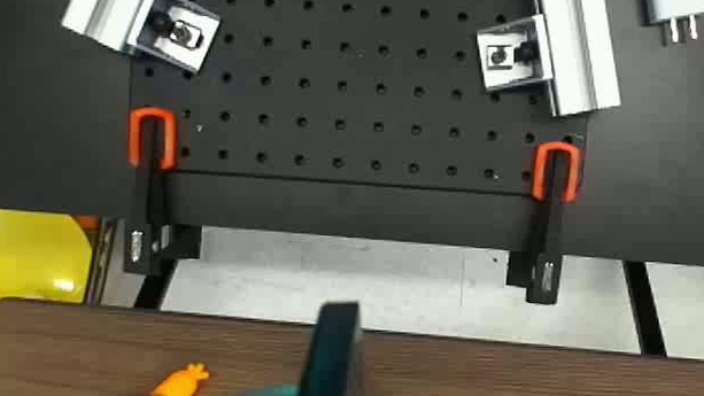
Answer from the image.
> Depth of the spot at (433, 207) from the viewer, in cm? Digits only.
59.3
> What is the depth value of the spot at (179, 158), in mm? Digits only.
601
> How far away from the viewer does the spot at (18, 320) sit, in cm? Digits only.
64.0
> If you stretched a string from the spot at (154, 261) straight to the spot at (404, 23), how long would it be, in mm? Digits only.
235
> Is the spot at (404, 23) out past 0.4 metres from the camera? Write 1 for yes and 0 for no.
1
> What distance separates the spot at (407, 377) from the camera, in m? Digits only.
0.621
